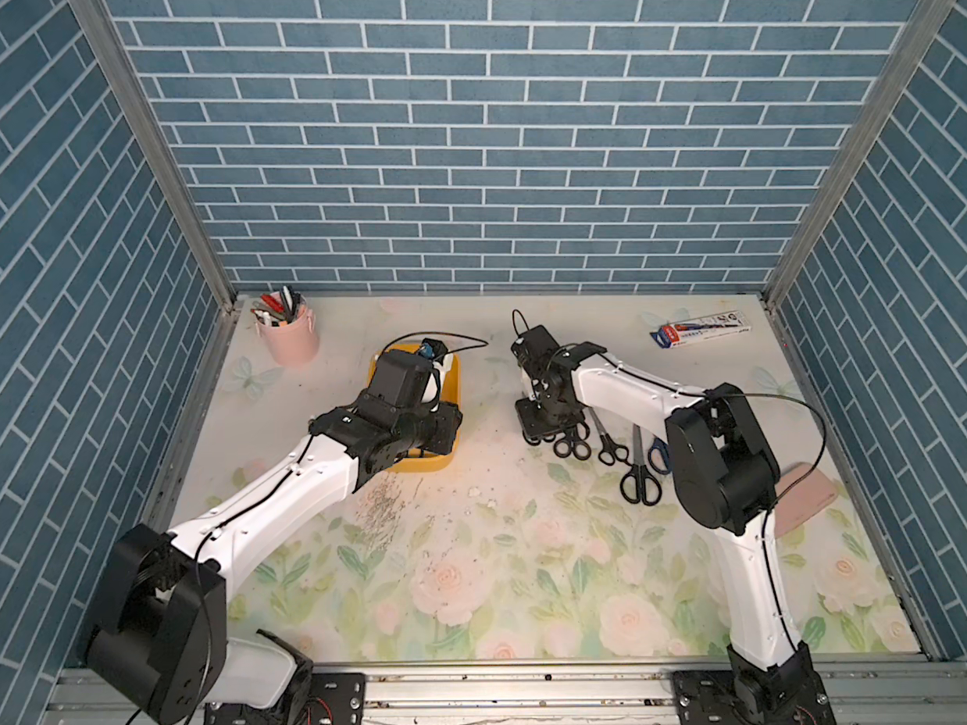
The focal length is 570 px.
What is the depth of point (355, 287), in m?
1.27
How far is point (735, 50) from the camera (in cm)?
87.9
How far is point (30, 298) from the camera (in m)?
0.72
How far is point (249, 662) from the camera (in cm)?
56.2
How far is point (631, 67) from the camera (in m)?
0.90
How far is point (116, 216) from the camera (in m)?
0.90
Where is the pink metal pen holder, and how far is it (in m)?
(295, 344), 1.092 m
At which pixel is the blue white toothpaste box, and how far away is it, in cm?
(708, 326), 116.2 cm
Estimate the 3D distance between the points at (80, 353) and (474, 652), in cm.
69.5
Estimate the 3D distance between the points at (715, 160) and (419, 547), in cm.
84.0
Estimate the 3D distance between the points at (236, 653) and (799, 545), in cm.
81.0
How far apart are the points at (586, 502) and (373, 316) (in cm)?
57.1
